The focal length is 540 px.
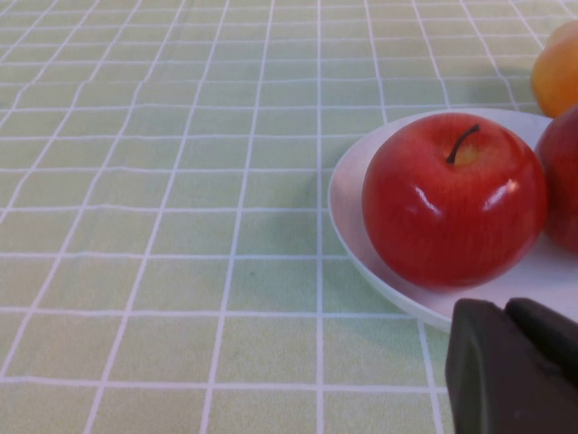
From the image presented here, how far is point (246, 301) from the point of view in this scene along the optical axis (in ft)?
0.906

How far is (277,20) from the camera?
54.9 cm

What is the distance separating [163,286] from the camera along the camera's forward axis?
11.28 inches

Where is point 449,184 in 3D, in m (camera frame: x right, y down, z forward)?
(0.068, -0.016, 0.227)

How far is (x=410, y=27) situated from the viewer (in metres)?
0.522

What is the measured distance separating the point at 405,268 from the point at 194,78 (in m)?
0.290

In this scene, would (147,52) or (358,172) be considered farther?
(147,52)

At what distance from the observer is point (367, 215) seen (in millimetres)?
258

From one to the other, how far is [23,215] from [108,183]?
0.054 meters

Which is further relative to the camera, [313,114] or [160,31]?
[160,31]

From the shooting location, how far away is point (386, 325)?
0.261 meters

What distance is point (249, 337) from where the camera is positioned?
259mm

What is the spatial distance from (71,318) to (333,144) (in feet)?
0.664

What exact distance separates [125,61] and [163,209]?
8.61 inches

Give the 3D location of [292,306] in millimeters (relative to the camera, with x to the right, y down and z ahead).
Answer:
(3, 41, 272)

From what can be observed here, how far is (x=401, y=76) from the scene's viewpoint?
449 mm

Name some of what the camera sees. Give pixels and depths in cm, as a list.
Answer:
- apple (452, 200): 22.5 cm

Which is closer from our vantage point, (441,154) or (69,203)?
(441,154)
